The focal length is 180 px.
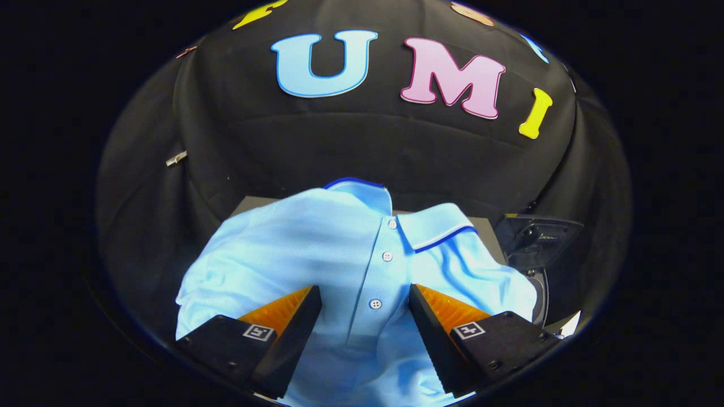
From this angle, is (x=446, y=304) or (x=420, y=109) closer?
(x=446, y=304)

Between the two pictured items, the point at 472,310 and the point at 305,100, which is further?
the point at 305,100

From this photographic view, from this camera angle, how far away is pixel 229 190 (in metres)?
0.709

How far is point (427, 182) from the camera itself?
0.727 m

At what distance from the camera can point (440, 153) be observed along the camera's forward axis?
62.3 cm

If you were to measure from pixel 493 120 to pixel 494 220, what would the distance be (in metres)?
0.676

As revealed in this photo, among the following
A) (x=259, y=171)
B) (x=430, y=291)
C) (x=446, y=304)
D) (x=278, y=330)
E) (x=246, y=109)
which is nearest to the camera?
(x=278, y=330)

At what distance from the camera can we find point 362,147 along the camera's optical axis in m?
0.618

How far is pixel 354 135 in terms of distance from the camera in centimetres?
58.6

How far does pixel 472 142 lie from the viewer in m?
0.575

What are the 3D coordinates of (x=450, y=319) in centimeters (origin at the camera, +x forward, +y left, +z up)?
(7.8, -4.9, -7.6)

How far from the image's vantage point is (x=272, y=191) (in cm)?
75.8

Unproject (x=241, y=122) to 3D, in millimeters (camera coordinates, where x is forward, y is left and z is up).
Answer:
(498, 487, 374)

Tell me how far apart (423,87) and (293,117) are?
17.81 inches

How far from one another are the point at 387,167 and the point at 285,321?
0.663m

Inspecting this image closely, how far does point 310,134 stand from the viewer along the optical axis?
1.882 feet

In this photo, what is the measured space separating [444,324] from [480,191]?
2.787ft
